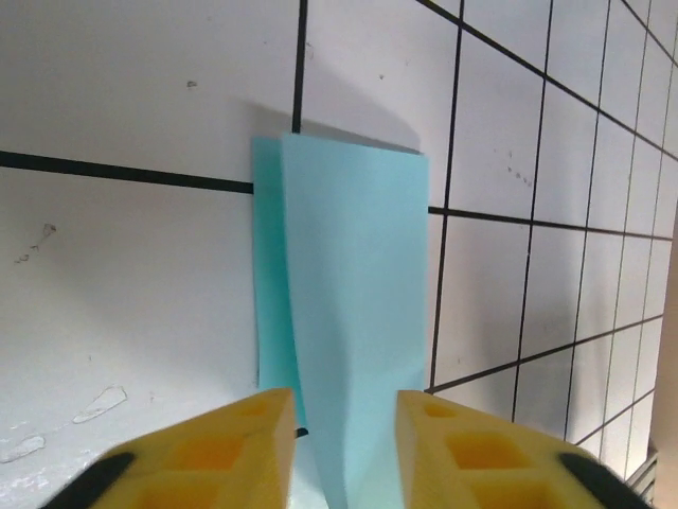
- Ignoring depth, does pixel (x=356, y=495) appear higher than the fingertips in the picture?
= No.
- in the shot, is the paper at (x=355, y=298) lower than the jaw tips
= No.
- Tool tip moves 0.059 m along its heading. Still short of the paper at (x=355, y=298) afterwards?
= Yes.
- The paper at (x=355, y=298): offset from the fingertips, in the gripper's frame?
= 0.006 m right, 0.029 m down, 0.094 m forward.
